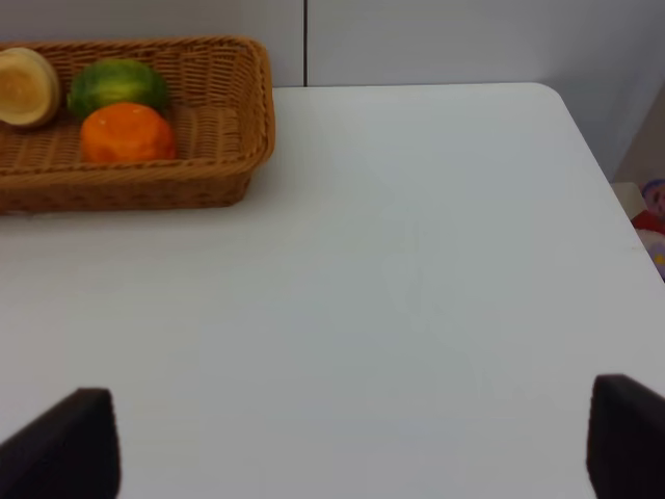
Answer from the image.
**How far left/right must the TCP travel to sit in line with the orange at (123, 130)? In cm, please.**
16.9 centimetres left

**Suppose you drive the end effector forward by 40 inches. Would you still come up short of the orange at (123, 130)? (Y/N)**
N

